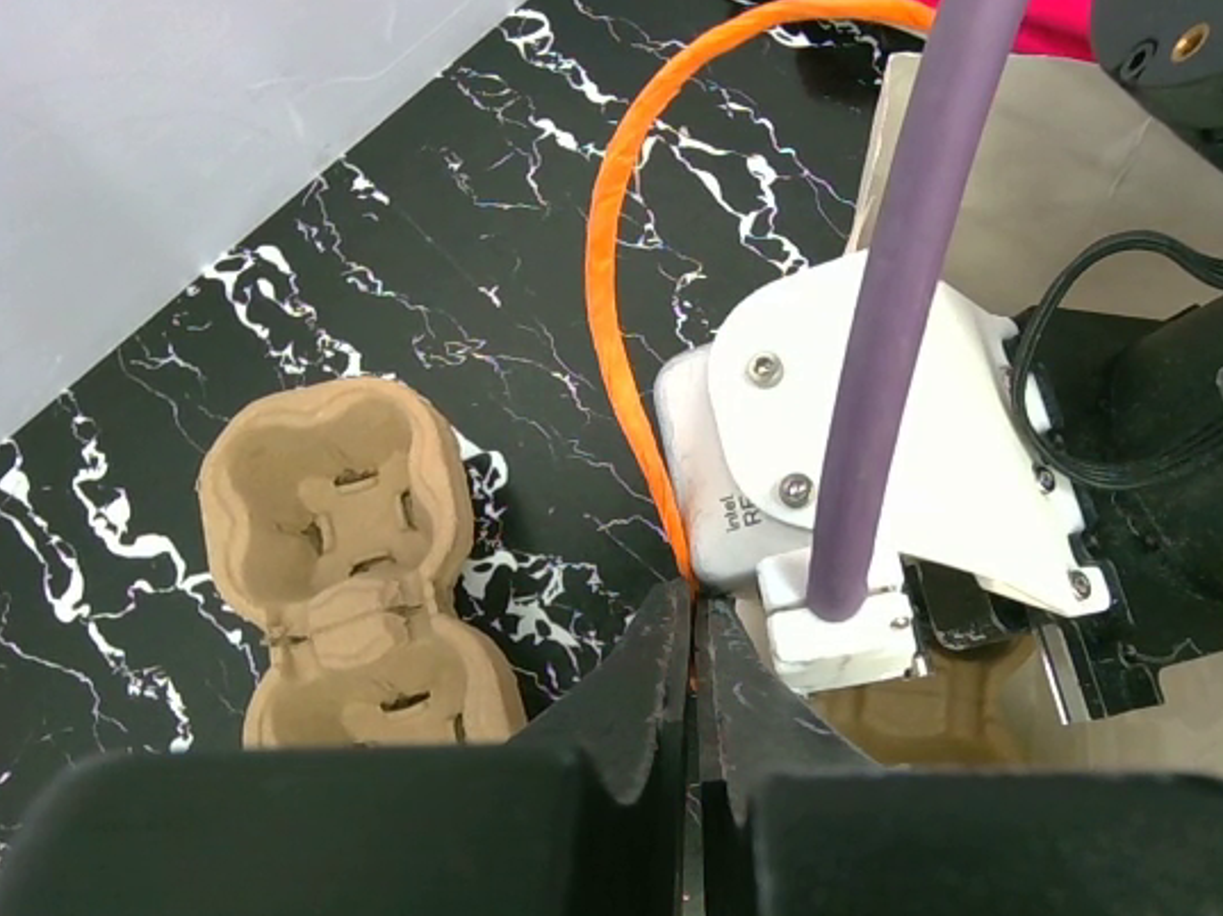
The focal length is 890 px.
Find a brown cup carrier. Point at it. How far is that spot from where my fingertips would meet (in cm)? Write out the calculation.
Where the fingertips would meet: at (700, 613), depth ≈ 14.9 cm
Brown cup carrier: at (331, 488), depth ≈ 41.7 cm
Ahead = object depth - fingertip depth = 41.7 - 14.9 = 26.8 cm
Right of the fingertips ≈ -17.7 cm
Down from the fingertips ≈ -2.4 cm
Distance = √(ahead² + right² + down²) = √(26.8² + (-17.7)² + (-2.4)²) = 32.2 cm
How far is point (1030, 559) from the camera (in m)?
0.15
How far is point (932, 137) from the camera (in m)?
0.08
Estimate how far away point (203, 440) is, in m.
0.46
